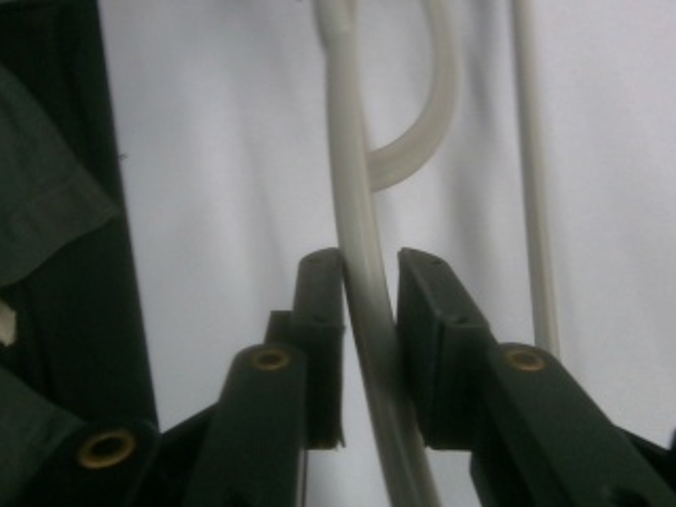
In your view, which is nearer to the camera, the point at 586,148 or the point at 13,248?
the point at 586,148

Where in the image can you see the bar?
(360, 263)

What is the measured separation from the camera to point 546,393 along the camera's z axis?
0.200ft

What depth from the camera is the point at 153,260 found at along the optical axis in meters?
0.208

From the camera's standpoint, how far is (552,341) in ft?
0.663

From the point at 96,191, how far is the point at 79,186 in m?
0.011

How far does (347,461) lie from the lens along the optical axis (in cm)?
19.1

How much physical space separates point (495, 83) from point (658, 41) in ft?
0.286

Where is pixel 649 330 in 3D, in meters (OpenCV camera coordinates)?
(0.137, 0.034, 0.204)

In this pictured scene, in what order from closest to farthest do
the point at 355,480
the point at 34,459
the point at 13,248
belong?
1. the point at 355,480
2. the point at 34,459
3. the point at 13,248

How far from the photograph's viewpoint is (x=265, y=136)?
0.222m

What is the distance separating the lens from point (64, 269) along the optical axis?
0.275 meters

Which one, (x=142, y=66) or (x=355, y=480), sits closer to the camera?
(x=355, y=480)

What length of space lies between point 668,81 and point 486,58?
90 mm

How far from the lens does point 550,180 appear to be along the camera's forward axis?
21.9 centimetres

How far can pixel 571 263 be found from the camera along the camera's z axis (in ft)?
0.690

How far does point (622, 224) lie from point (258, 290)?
0.556ft

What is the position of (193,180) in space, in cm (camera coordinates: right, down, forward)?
(-6.9, -3.5, 21.7)

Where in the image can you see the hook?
[419,136]
